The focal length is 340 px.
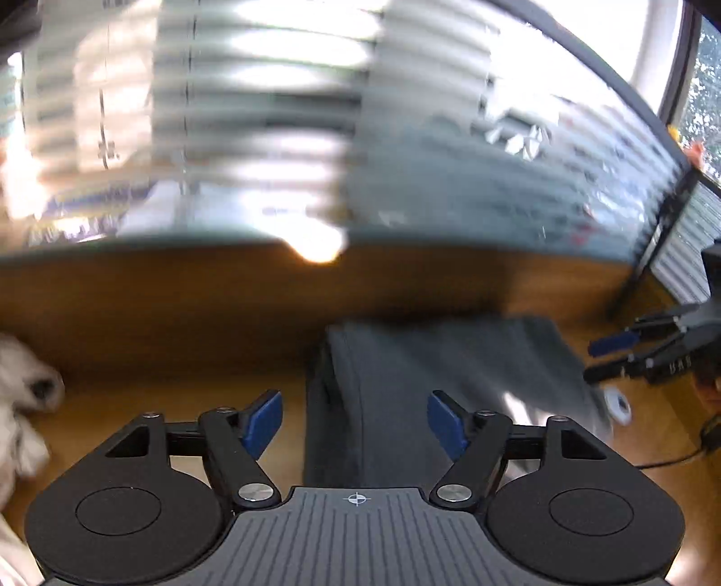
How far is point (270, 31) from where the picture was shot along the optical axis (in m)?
0.181

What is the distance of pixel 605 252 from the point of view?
40.2 centimetres

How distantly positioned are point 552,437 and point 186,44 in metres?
0.304

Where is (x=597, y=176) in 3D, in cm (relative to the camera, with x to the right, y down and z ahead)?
(30.6, -17.1, 33.3)

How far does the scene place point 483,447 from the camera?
78 millimetres

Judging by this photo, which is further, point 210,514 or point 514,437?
point 514,437

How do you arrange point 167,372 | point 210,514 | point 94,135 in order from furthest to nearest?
1. point 167,372
2. point 94,135
3. point 210,514

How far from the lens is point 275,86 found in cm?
21.2

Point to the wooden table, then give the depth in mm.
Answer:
(157, 325), 242 mm

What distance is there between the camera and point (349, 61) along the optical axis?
0.213 meters

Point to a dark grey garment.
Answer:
(432, 383)

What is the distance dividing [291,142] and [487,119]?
183mm

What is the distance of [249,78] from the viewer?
202 mm

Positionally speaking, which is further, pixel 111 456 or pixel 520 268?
pixel 520 268

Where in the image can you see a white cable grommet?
(618, 405)

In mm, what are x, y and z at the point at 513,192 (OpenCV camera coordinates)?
(164, -124, 319)

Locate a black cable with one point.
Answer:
(667, 464)

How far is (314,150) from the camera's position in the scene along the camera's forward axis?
25.5 centimetres

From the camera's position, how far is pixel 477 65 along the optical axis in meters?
0.232

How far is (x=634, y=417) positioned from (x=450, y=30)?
1.575 ft

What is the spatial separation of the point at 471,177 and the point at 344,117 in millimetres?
135
